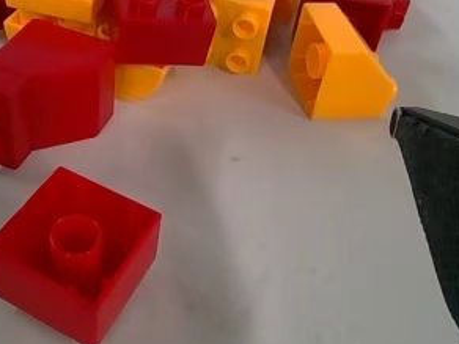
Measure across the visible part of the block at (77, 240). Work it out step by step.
True span ≈ 3.5 cm
Edge pixels: (32, 315), (109, 189)
Span in the image = √((109 - 32)² + (315 - 189)²) = 148 px
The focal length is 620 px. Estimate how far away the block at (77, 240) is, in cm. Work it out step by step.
Distance = focal length × true span / span in the image = 620 × 3.5 / 148 = 14.7 cm
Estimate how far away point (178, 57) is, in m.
0.202
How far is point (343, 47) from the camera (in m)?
0.204
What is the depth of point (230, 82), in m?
0.235
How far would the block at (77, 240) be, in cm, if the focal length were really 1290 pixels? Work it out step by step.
Distance = focal length × true span / span in the image = 1290 × 3.5 / 148 = 30.5 cm
